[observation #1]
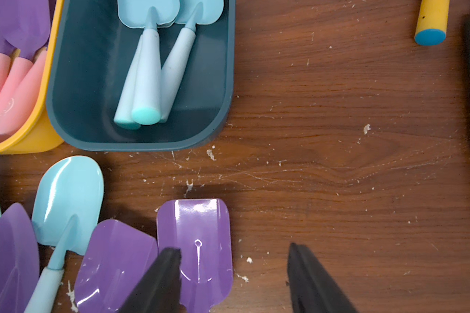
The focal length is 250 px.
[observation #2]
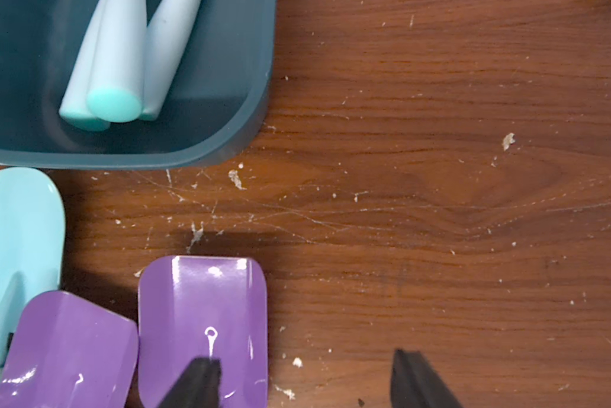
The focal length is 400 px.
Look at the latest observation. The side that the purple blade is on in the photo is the left.
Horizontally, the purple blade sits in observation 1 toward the left.
